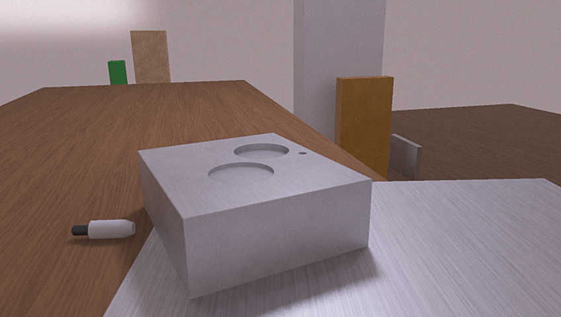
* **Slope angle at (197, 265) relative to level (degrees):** 90
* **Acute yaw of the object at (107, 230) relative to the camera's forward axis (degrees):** 87
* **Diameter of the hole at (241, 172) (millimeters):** 48
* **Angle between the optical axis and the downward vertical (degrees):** 73
